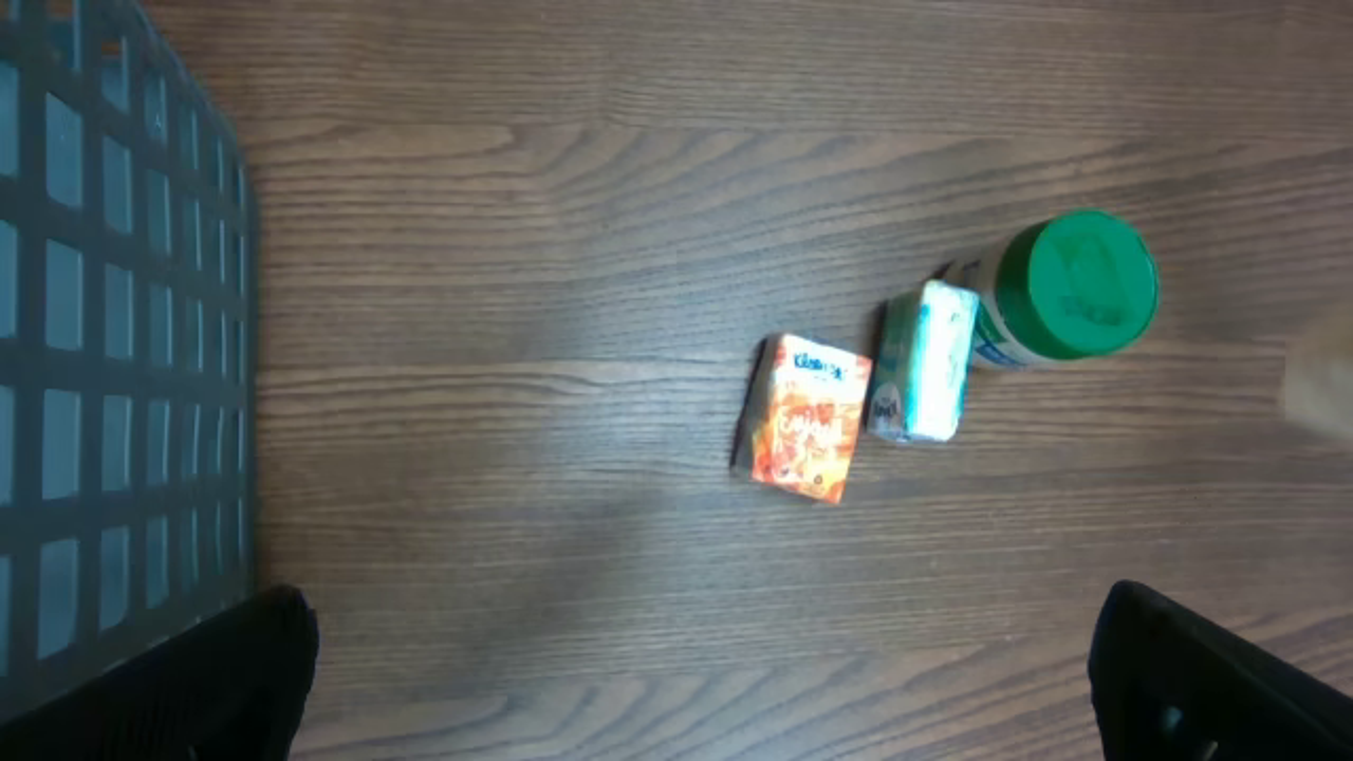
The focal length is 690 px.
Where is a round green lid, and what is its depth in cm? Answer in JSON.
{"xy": [1079, 284], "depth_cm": 30.1}
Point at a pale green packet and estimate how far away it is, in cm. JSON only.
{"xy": [918, 383], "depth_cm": 32.4}
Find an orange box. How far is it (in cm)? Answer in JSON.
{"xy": [810, 383], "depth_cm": 33.7}
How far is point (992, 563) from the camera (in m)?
0.375
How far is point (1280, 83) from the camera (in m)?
0.427
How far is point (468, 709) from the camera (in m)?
0.330
